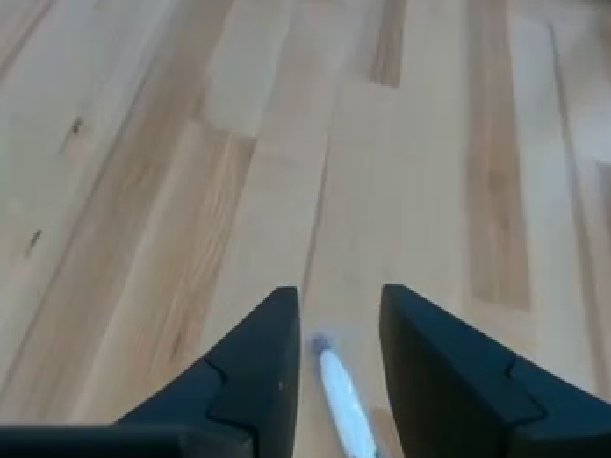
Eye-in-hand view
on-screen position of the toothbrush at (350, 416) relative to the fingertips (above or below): Below.
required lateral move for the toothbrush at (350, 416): Right.
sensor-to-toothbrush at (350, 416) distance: 262 mm.
